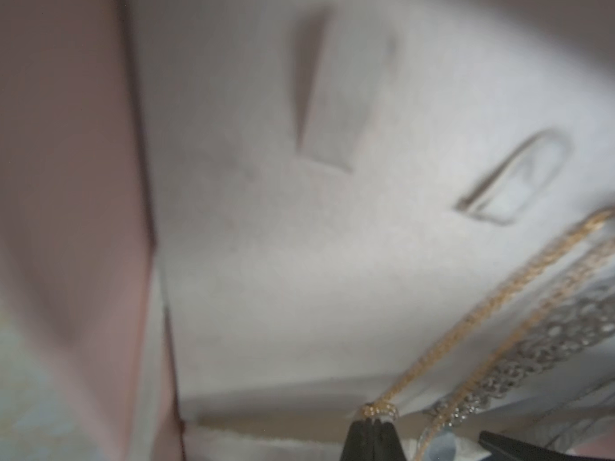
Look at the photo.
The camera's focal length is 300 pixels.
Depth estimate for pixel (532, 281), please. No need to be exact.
About 6 centimeters from the camera.
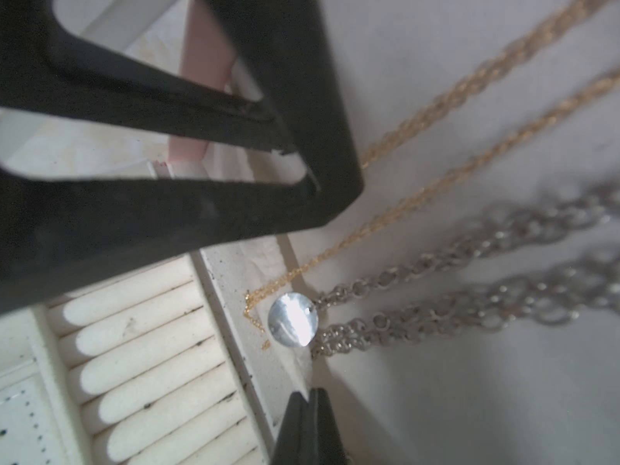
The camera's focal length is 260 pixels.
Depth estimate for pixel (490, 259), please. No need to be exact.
About 5 centimeters from the camera.
